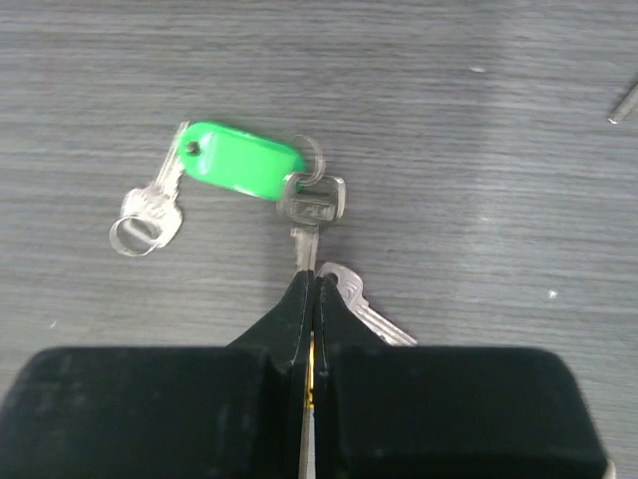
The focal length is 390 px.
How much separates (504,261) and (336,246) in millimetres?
66

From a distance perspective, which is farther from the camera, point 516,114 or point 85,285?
point 85,285

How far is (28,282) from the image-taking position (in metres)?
0.177

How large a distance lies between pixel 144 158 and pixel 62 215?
1.85 inches

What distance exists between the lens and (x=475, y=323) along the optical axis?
0.160 metres

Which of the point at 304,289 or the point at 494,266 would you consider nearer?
the point at 304,289

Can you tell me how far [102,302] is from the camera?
175 mm

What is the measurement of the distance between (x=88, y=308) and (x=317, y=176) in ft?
0.400

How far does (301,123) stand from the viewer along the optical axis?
14.8 centimetres

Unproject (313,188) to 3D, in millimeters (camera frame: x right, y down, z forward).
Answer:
(-3, -20, 152)

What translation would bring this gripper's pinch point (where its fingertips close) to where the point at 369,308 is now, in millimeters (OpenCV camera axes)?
(23, 11, 12)

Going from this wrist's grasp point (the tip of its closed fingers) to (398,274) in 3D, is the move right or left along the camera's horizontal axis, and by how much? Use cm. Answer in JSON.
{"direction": "right", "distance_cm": 3.4}

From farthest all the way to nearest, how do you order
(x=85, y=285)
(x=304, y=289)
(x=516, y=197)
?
1. (x=85, y=285)
2. (x=516, y=197)
3. (x=304, y=289)

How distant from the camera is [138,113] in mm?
153

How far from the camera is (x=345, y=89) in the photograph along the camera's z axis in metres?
0.143

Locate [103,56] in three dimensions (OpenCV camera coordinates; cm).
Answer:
(-8.4, -7.1, 14.9)

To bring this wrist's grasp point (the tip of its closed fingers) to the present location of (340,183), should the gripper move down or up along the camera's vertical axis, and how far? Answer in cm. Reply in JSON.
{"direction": "up", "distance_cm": 3.9}

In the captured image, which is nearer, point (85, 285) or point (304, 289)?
point (304, 289)

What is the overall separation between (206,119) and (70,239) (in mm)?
83

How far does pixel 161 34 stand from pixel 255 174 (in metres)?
0.063

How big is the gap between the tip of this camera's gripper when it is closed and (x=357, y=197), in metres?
0.038

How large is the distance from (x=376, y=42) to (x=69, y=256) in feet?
0.513

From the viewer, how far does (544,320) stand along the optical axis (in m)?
0.157

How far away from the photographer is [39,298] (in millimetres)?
178

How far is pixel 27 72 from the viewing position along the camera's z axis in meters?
0.154

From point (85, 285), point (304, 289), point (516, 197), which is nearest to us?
point (304, 289)

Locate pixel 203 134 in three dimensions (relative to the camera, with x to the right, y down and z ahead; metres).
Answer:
(-0.043, -0.039, 0.145)
